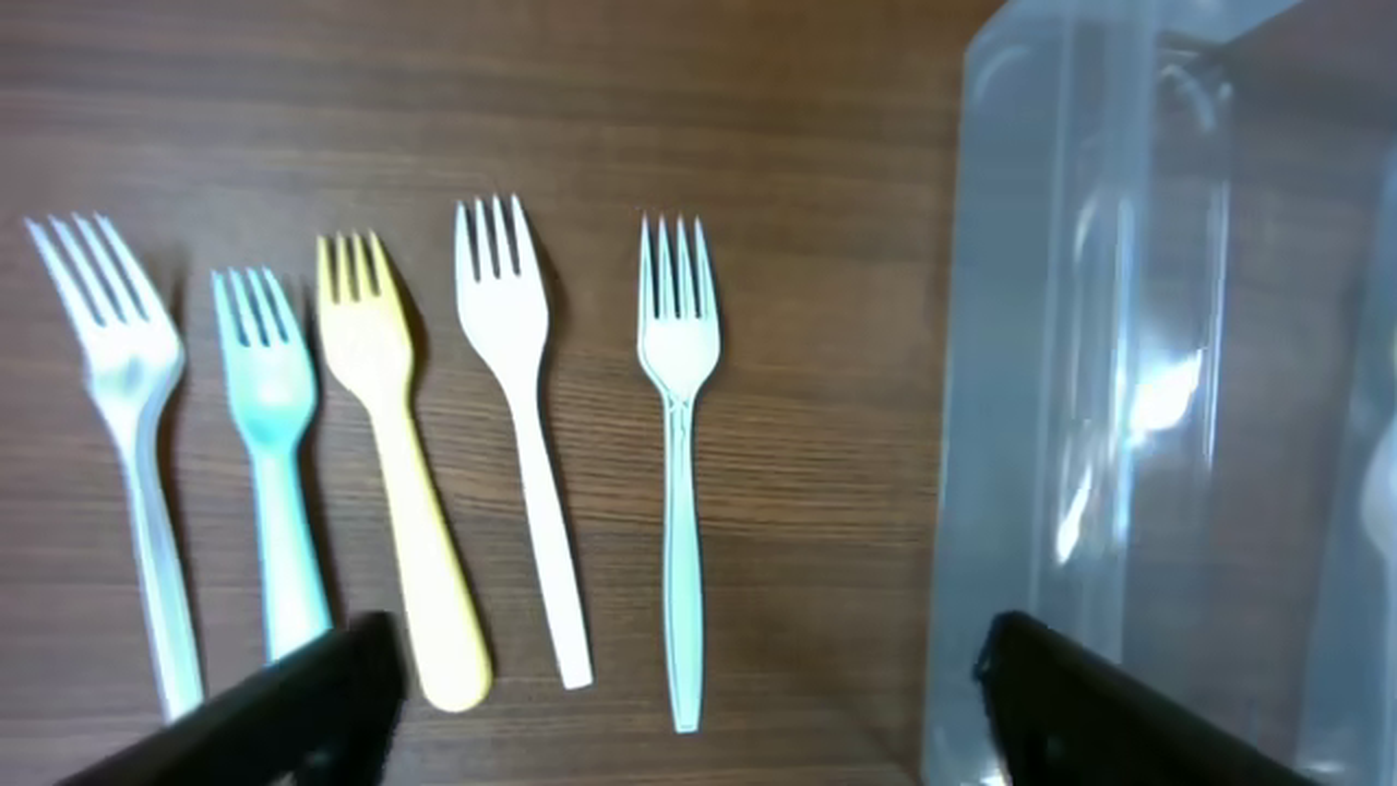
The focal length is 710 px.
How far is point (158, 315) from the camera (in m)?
0.220
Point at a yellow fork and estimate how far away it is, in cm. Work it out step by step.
Location: (365, 339)
Edges: (339, 236), (458, 710)
Span in pixels = sqrt((458 - 339)^2 + (710 - 236)^2) = 489 px
True span ≈ 16.1 cm
Depth = focal length * true span / span in pixels = 710 * 16.1 / 489 = 23.4 cm
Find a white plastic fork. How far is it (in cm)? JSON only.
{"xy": [118, 317], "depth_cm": 21.9}
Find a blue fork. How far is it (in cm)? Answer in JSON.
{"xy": [269, 370], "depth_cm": 22.3}
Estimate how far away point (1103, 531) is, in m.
0.272
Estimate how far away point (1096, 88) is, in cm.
26.8
